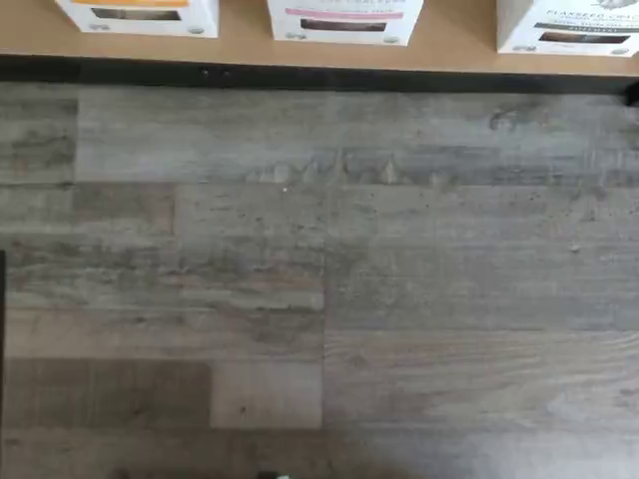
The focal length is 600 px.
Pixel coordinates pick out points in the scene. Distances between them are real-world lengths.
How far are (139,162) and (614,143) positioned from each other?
0.476 metres

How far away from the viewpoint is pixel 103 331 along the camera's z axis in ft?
1.919

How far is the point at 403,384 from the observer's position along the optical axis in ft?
1.913

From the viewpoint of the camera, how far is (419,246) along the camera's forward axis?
59.6cm

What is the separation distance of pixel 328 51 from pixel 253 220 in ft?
0.574

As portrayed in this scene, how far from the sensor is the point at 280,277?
0.591 m

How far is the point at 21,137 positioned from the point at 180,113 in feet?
0.516

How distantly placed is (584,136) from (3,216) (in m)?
0.582

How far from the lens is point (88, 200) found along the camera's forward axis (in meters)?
0.595

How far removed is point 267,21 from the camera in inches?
21.23

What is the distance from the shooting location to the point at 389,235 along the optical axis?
596 mm

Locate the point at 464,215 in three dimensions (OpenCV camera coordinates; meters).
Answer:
(0.136, -0.035, 0.600)

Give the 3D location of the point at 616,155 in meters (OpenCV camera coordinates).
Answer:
(0.290, -0.096, 0.610)

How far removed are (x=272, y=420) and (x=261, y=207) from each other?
0.207 m

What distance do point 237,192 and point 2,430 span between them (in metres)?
0.319

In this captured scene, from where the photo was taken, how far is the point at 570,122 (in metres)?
0.612

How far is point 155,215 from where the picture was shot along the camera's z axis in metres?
0.595

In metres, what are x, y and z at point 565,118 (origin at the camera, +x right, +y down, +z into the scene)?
(0.240, -0.134, 0.612)
